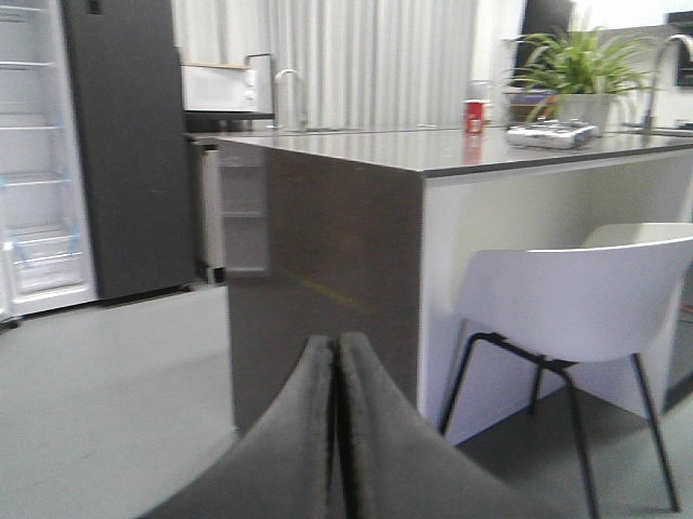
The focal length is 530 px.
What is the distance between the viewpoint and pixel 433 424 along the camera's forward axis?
151.5 centimetres

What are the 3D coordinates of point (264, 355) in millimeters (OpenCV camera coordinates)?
(-186, 328, 1459)

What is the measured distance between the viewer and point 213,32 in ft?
11.41

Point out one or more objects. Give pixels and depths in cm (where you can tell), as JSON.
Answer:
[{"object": "fridge", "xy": [43, 162], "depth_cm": 286.4}, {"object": "counter", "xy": [433, 151]}, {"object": "red can", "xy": [473, 115], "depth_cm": 185.5}]

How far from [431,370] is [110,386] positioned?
1.21 m

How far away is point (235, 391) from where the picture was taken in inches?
65.38

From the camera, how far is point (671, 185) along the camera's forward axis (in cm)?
155.9

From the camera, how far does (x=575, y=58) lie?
1.65 meters

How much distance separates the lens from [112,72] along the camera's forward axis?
2473 millimetres

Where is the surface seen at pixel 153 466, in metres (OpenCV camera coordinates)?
(-0.511, 0.661, 1.537)

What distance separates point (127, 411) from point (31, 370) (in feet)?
1.81

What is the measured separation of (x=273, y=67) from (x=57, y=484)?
98.93 inches

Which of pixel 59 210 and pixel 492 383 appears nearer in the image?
pixel 492 383

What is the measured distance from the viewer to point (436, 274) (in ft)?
4.22

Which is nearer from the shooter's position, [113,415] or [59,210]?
[113,415]

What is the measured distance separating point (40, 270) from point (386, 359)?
2134 mm

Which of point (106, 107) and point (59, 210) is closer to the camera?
point (106, 107)

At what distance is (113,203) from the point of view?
8.495 ft
